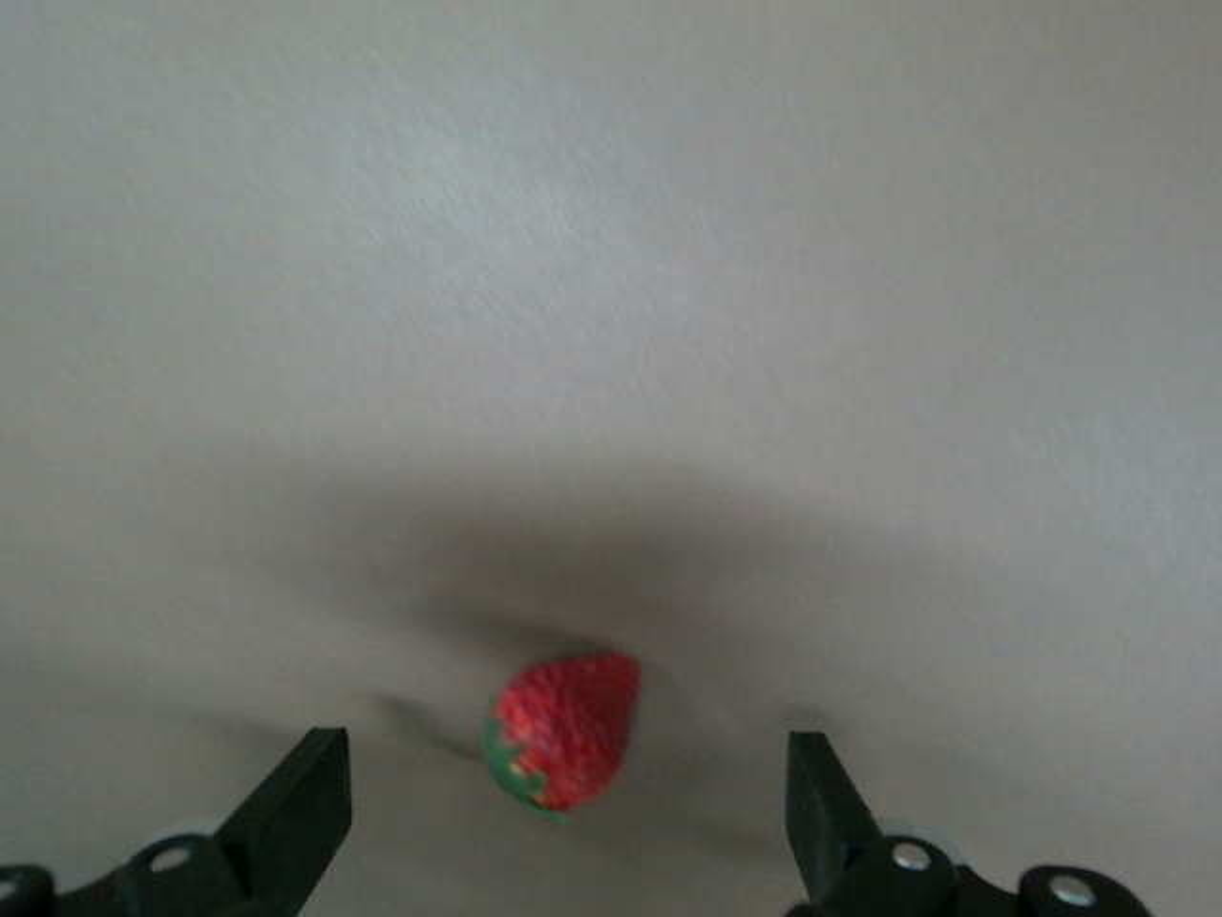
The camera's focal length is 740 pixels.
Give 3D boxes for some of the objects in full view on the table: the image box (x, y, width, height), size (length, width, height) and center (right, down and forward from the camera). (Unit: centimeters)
- red strawberry: [483, 653, 157, 159]; [3.3, 2.7, 2.3]; [-1.0, 5.9, 16.4] cm

